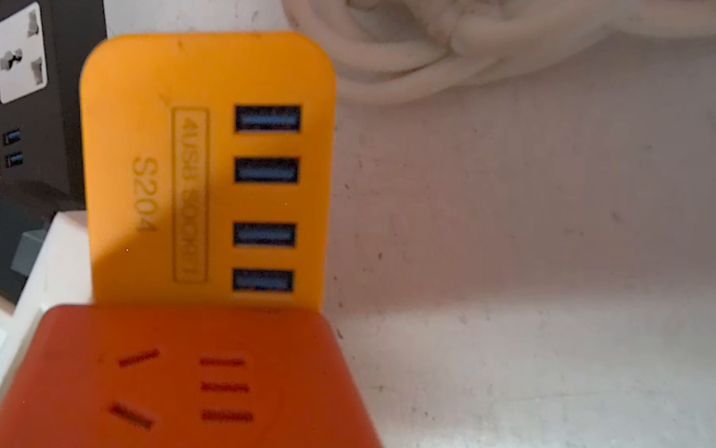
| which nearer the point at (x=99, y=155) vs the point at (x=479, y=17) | the point at (x=99, y=155) |
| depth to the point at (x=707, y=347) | 16.1 centimeters |
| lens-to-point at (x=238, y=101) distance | 9.6 centimeters |
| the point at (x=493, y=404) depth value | 17.7 centimeters |
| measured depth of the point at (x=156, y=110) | 9.3 centimeters |
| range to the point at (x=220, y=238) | 10.3 centimeters |
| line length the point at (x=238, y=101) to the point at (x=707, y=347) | 12.7 centimeters |
